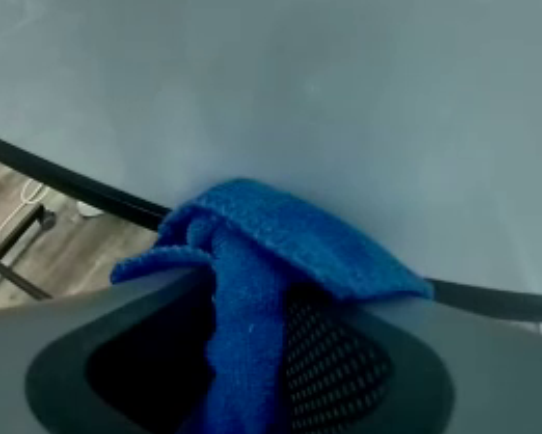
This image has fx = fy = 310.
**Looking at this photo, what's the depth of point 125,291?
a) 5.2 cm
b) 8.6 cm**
b)

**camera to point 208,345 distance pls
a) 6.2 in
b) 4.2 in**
b)

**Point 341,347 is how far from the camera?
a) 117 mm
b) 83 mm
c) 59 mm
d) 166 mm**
b)

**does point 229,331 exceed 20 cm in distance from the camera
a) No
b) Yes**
a)

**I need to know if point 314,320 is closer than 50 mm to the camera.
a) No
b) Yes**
a)

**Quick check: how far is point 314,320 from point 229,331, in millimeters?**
29 mm

